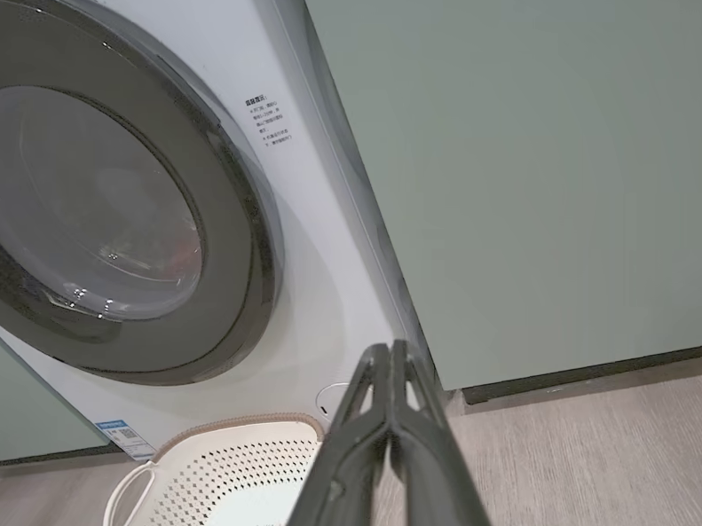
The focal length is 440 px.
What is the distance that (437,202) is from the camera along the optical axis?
46.7 cm

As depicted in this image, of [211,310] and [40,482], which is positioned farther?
[40,482]

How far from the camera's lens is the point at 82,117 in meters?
0.482

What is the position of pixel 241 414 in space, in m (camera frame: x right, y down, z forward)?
(-0.178, 0.249, 0.713)

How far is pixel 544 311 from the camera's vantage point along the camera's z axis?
52.5 cm

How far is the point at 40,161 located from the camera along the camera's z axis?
53.0cm

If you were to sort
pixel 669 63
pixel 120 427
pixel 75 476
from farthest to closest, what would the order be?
pixel 75 476 > pixel 120 427 > pixel 669 63

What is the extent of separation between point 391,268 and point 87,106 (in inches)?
14.66

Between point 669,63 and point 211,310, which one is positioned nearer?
point 669,63

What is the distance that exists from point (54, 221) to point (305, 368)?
14.91 inches

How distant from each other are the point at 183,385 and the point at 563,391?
59.3cm

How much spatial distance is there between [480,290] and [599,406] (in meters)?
0.282

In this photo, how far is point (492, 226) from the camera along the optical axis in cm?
47.4

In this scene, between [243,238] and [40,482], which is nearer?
[243,238]

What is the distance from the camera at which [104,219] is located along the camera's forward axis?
0.567 metres

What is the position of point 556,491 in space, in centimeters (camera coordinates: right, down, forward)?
(26.2, 29.3, 51.8)

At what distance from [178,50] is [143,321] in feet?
1.178

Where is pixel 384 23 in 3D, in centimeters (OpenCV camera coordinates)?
(3.0, -20.9, 38.6)

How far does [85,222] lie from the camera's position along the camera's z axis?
0.576 m

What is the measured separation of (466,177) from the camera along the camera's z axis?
44.8cm

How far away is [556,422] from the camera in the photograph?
0.603 meters

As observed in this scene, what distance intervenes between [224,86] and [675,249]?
0.509 meters

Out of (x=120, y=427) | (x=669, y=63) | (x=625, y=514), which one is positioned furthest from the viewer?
(x=120, y=427)
